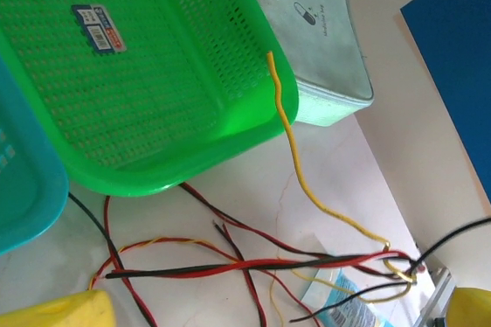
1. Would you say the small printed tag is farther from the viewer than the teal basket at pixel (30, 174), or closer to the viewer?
farther
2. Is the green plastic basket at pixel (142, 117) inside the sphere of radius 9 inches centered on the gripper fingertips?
No
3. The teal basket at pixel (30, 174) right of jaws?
No
